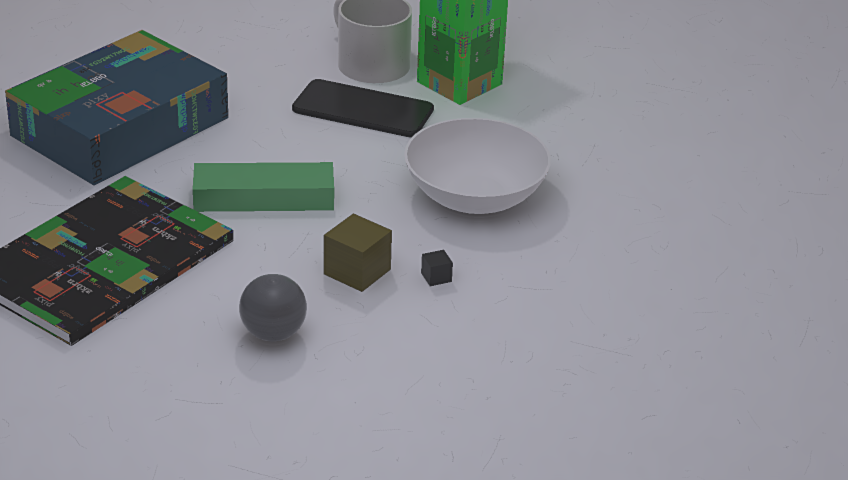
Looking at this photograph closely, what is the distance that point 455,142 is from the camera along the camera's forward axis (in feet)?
6.762

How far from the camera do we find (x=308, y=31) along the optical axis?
2320 millimetres

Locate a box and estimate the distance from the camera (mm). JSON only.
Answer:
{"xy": [117, 106], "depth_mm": 2035}

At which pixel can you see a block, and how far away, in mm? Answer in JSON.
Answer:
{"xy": [436, 267], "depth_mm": 1871}

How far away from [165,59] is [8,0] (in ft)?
1.144

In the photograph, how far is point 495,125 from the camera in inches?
81.06

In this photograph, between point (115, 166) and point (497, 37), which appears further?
point (497, 37)

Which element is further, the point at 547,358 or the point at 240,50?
the point at 240,50

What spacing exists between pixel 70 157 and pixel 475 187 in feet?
1.483

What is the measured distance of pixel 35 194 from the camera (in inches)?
78.56

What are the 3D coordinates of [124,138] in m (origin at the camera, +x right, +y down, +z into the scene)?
(-0.333, -0.113, 2.018)

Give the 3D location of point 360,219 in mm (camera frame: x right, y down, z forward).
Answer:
(-66, -21, 1889)

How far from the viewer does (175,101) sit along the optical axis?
2.057 m

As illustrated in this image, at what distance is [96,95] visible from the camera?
205.3cm

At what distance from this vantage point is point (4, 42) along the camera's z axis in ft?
7.445

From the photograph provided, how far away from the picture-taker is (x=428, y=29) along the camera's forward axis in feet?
7.115

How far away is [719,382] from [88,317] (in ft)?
2.045

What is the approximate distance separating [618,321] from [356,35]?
0.550m
